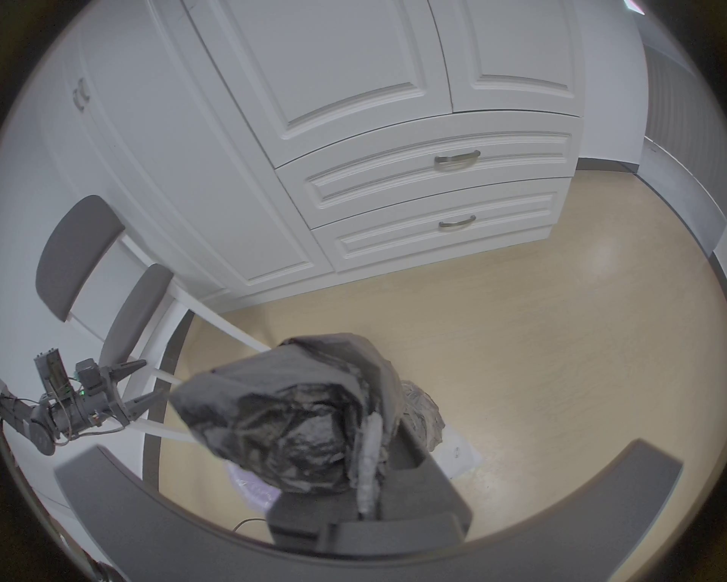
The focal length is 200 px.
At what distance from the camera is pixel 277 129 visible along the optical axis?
0.305 m

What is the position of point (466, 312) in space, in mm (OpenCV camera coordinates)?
(294, 60, 521)

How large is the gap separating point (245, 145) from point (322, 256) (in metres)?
0.367

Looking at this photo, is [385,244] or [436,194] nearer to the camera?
[436,194]

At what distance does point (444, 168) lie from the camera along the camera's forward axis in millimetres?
389

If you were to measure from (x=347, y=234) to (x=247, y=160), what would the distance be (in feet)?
1.021

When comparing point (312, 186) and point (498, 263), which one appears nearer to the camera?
point (312, 186)

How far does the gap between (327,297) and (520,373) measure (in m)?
0.639

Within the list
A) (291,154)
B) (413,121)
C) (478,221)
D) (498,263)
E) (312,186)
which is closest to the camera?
(413,121)

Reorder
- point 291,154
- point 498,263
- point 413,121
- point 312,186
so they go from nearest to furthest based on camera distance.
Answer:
point 413,121 → point 291,154 → point 312,186 → point 498,263

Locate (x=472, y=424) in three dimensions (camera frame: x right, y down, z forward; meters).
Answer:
(0.248, 0.301, 0.357)

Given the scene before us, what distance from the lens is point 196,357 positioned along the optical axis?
74.9cm

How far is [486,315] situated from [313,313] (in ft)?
1.837

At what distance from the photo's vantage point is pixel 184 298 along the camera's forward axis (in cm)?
33.4

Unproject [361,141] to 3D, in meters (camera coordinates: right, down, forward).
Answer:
(-0.004, -0.304, 0.342)

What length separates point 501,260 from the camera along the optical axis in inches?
22.70

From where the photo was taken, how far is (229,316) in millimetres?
834

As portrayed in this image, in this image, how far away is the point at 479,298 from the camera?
20.96 inches

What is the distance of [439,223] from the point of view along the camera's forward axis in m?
0.511

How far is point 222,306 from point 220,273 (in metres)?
0.254

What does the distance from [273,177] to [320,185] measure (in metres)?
0.112

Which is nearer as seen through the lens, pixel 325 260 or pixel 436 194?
pixel 436 194

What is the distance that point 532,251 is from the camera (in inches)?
21.77
